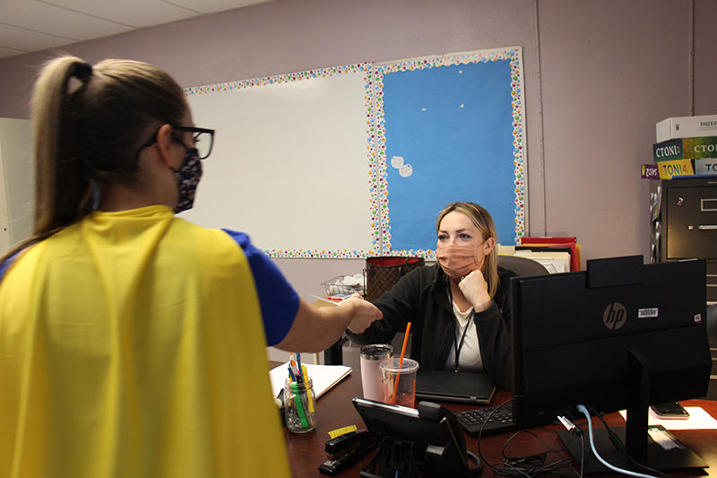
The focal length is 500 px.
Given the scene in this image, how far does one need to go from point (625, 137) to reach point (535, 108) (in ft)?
1.74

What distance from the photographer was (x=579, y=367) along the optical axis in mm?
1089

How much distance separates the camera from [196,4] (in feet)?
11.9

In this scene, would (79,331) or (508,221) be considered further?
(508,221)

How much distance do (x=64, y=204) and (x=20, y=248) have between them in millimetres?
102

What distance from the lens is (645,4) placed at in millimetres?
2779

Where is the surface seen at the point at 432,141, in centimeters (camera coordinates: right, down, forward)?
(49, -64, 326)

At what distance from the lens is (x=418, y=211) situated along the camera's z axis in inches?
131

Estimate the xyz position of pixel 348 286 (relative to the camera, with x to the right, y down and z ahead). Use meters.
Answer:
(-0.07, 0.31, 3.24)

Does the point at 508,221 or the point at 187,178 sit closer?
the point at 187,178

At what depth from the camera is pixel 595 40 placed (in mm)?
2875

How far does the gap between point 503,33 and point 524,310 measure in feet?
8.19

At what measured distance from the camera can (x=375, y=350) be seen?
1.37m

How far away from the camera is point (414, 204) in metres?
3.34

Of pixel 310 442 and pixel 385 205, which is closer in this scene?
pixel 310 442

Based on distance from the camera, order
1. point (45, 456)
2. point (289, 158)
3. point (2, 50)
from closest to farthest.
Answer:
point (45, 456), point (289, 158), point (2, 50)

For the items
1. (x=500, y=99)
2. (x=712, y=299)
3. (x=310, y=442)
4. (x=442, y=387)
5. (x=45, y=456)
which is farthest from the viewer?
(x=500, y=99)

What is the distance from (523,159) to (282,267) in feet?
6.33

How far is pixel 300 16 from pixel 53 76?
3.06m

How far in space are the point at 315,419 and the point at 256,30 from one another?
3201 mm

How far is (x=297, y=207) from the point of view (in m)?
3.72

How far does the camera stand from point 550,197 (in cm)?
304

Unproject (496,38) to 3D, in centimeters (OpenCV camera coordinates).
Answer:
(85, -124, 305)
